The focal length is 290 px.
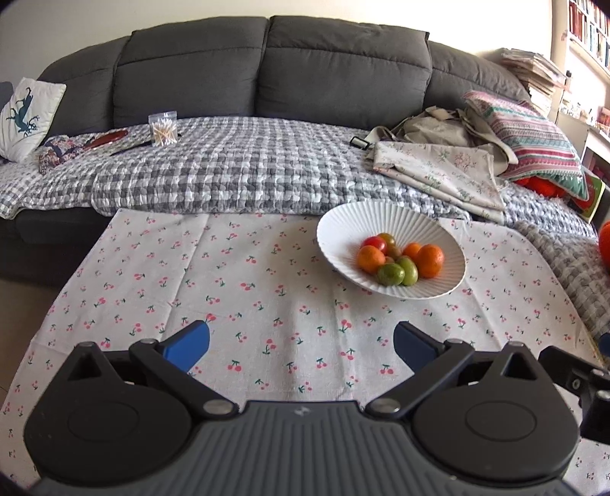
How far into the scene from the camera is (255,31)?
2.567 ft

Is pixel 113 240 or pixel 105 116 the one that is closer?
pixel 113 240

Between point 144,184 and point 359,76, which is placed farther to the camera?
point 359,76

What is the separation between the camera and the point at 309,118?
849 millimetres

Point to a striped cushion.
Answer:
(534, 140)

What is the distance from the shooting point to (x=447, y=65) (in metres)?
0.792

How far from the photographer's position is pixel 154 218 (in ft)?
1.473

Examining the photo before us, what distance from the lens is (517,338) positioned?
288 millimetres

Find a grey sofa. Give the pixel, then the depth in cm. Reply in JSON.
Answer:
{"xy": [266, 68], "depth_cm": 81.8}

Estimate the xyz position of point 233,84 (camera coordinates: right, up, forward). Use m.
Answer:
(-0.227, 0.577, 0.816)

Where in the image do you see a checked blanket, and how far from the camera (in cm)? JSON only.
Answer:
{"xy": [236, 168], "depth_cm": 48.6}

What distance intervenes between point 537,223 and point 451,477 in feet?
2.380

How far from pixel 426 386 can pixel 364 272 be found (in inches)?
11.53

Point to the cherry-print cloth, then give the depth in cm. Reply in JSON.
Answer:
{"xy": [228, 289], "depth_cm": 34.4}

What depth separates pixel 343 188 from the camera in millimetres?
488

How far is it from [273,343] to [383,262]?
6.44 inches

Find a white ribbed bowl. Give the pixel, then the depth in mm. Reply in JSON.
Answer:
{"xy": [343, 232], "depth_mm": 412}

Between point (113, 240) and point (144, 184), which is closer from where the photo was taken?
point (113, 240)

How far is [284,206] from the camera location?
468mm

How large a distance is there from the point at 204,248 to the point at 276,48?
82.4 centimetres

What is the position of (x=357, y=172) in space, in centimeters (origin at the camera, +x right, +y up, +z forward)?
(11.0, 16.0, 52.2)

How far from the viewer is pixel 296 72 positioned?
80.3 cm
